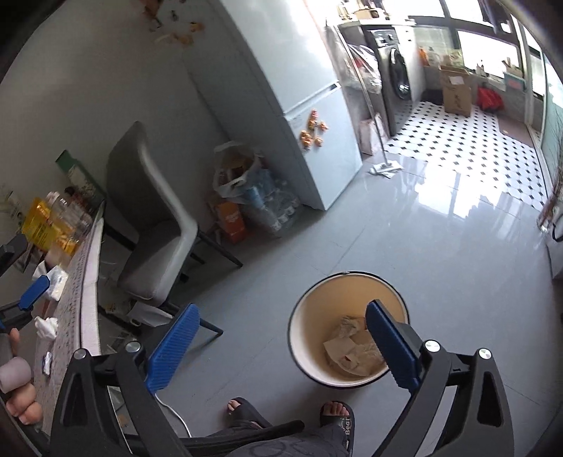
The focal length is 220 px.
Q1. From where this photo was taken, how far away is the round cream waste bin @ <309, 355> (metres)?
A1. 0.454 m

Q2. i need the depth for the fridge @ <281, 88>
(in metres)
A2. 0.691 m

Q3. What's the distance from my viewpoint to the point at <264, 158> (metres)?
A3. 1.105 m

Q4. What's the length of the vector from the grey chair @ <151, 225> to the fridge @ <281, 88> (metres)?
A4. 0.880 m

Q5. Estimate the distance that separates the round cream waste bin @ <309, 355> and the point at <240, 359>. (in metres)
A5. 0.541 m

